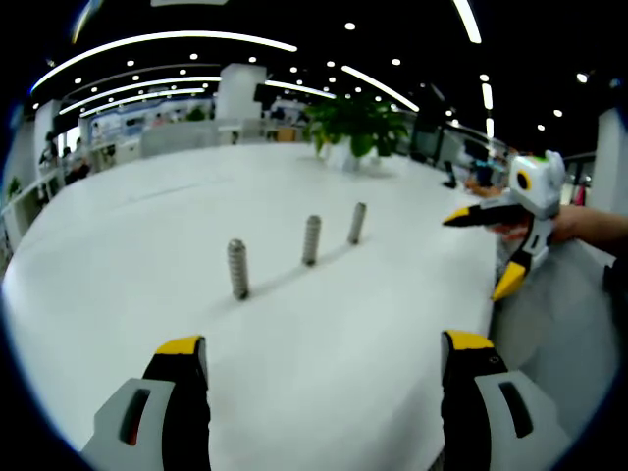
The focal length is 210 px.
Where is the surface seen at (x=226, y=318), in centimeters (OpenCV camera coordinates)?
(-7.9, 6.5, 15.4)

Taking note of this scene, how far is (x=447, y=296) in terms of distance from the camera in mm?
213

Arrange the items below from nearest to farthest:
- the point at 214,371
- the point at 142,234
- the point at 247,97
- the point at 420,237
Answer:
1. the point at 214,371
2. the point at 142,234
3. the point at 420,237
4. the point at 247,97

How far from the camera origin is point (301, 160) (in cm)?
74.3

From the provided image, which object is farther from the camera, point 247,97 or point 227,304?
point 247,97

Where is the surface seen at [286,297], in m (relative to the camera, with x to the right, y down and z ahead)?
(-0.032, 0.053, 0.187)

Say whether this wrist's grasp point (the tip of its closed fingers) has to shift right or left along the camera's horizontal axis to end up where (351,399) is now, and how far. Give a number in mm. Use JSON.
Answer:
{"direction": "right", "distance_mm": 18}

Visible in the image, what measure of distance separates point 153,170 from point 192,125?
442mm

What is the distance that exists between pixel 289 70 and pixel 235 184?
5.881 meters

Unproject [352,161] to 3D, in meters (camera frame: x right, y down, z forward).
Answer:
(0.113, -0.275, 0.685)

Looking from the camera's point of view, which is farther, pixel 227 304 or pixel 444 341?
pixel 227 304

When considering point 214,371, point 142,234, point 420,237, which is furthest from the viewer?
point 420,237

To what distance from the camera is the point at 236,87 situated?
3570mm

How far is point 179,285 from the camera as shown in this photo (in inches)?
6.71

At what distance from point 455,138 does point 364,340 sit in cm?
563.7

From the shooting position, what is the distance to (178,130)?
0.725 m

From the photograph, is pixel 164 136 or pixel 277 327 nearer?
pixel 277 327

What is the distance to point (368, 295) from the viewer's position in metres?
0.203

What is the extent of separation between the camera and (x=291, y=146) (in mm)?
1064

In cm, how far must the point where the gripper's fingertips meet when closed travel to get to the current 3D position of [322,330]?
4.9

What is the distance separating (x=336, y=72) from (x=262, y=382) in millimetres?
5988

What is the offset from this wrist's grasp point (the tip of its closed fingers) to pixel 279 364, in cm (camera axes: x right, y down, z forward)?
(-3.3, 3.1, 1.4)

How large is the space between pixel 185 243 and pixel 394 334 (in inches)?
10.14

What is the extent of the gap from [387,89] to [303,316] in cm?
581.9

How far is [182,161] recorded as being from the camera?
59.7 centimetres

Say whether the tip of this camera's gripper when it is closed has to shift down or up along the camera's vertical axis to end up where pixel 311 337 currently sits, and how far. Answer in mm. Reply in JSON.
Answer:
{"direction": "down", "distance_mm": 19}

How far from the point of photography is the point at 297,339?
0.496ft
